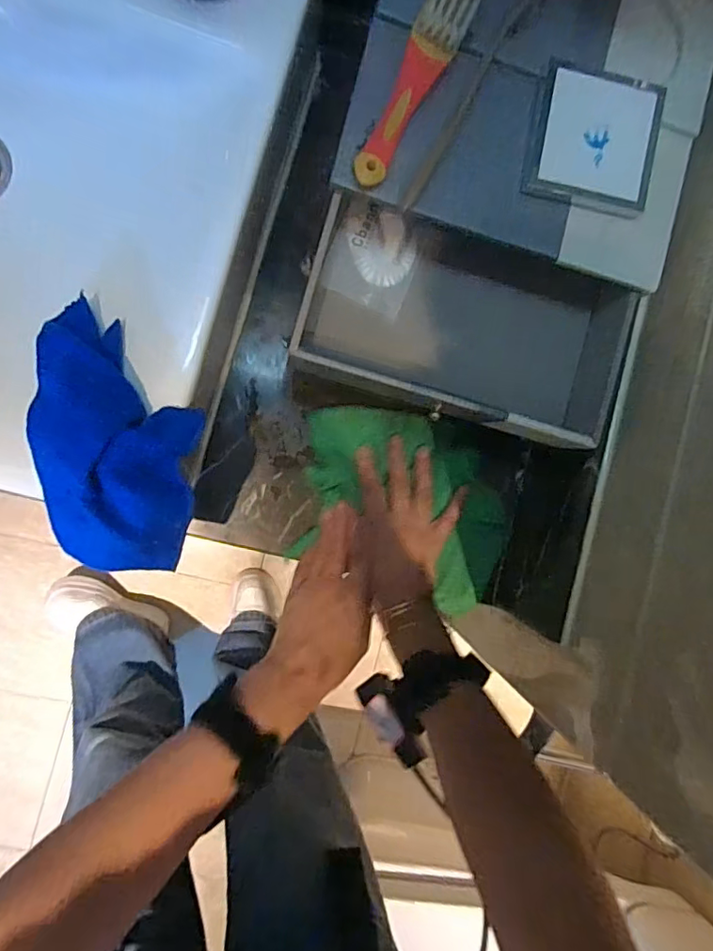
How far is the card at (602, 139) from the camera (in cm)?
37.8
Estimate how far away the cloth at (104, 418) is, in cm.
32.9
